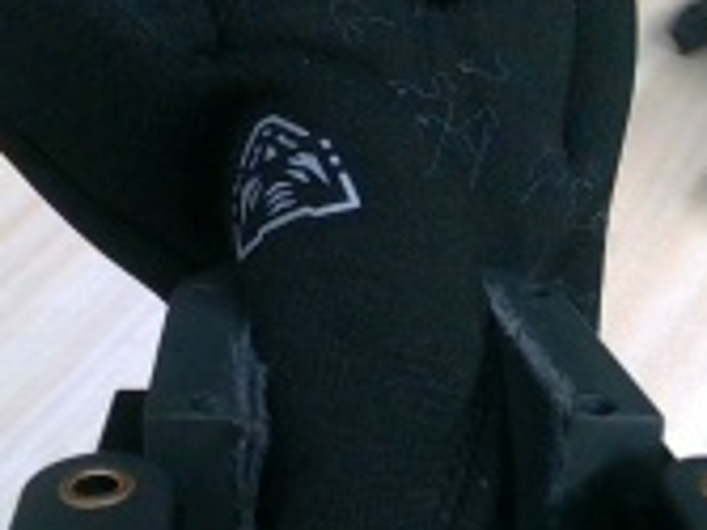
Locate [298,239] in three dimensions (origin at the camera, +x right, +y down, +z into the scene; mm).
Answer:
(-6, -3, 96)

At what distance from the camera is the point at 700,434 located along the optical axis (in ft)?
1.062

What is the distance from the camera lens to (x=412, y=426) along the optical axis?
0.287ft

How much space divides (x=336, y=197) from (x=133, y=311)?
22.9 cm

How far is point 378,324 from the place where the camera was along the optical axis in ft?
0.300

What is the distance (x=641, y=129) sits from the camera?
14.93 inches

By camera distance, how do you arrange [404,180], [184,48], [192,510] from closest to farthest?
[192,510] → [404,180] → [184,48]

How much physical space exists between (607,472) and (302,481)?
27mm

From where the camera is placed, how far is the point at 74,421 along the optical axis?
0.967 ft

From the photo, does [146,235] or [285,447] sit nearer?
[285,447]

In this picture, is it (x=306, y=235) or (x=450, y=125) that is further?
(x=450, y=125)

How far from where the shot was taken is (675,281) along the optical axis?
1.146 feet

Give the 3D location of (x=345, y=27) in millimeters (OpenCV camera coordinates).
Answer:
(-1, -31, 122)

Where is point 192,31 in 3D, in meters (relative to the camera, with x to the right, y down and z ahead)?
(-0.023, -0.033, 0.128)

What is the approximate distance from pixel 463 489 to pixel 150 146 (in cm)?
7.2

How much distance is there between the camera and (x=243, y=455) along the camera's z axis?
78 mm

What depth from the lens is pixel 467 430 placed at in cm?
8.8

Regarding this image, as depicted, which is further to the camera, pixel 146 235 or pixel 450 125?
pixel 146 235

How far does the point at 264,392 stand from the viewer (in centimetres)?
8.7

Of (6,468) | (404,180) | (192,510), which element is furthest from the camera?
(6,468)
